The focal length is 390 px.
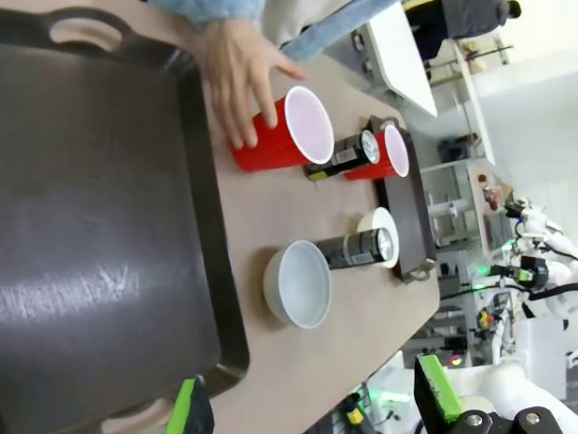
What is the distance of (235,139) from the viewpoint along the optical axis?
43.8 cm

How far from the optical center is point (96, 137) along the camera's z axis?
0.33 m

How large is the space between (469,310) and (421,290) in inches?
59.23

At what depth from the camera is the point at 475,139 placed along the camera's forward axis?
3.11 metres

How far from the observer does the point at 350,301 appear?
63.8cm

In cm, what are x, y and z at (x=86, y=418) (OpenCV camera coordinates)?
(-17.7, 17.5, 27.4)

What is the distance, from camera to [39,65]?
0.948ft

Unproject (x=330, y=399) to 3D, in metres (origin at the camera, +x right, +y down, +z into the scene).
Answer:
(0.063, 0.276, 0.541)

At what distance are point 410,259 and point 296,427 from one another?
484 millimetres

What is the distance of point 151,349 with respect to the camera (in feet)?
1.14

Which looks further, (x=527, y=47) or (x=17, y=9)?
(x=527, y=47)

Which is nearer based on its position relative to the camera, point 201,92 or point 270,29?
point 201,92

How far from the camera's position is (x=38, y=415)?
0.24m

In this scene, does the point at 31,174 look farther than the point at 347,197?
No

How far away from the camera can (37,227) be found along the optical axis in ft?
0.90

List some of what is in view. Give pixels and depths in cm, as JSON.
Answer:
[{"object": "cup", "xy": [281, 135], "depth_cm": 43.0}]

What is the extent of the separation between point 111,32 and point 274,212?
30.8cm

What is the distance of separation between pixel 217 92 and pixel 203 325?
0.854ft
